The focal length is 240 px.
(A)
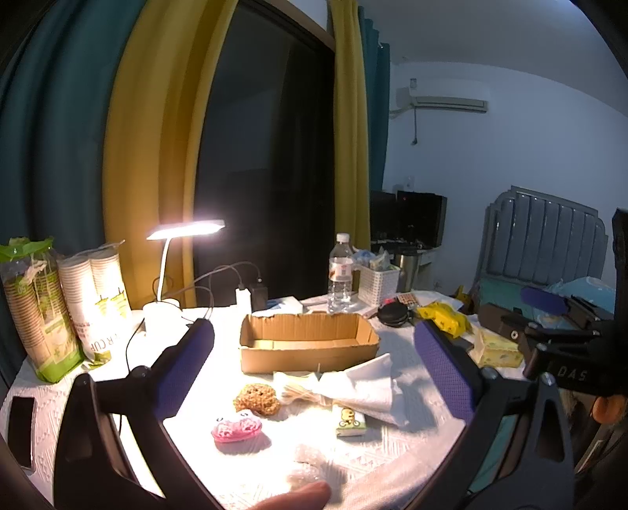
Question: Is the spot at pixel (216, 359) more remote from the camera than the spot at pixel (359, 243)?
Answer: No

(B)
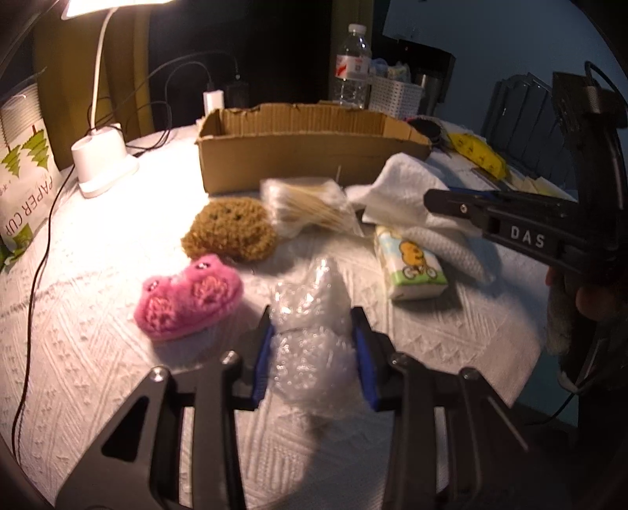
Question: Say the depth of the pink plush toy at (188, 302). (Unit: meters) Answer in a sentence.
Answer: The estimated depth of the pink plush toy at (188, 302) from the camera is 0.12 m.

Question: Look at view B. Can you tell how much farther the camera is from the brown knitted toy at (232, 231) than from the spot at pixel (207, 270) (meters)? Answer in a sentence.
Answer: The brown knitted toy at (232, 231) is more remote from the camera than the spot at pixel (207, 270) by 0.03 m.

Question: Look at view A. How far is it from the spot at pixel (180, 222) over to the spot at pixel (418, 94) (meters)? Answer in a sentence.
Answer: A string stretched from the spot at pixel (180, 222) to the spot at pixel (418, 94) would measure 2.44 m.

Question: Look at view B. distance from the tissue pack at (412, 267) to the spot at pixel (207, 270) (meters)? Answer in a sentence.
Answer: The segment joining the tissue pack at (412, 267) and the spot at pixel (207, 270) has a length of 0.14 m.

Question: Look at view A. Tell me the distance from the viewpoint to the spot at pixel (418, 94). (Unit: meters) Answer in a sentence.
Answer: The photo places the spot at pixel (418, 94) at a depth of 1.86 m.

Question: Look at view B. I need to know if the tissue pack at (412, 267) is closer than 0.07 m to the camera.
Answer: No

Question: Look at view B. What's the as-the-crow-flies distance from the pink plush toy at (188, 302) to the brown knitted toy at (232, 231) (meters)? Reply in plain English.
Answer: Straight-line distance, the pink plush toy at (188, 302) to the brown knitted toy at (232, 231): 0.07 m.

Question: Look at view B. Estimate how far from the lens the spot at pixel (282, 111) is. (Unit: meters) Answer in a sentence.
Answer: The camera sees the spot at pixel (282, 111) at a depth of 0.29 m.

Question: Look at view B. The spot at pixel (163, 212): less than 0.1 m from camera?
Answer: No

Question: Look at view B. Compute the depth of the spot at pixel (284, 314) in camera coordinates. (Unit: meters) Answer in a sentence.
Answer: The estimated depth of the spot at pixel (284, 314) from the camera is 0.10 m.

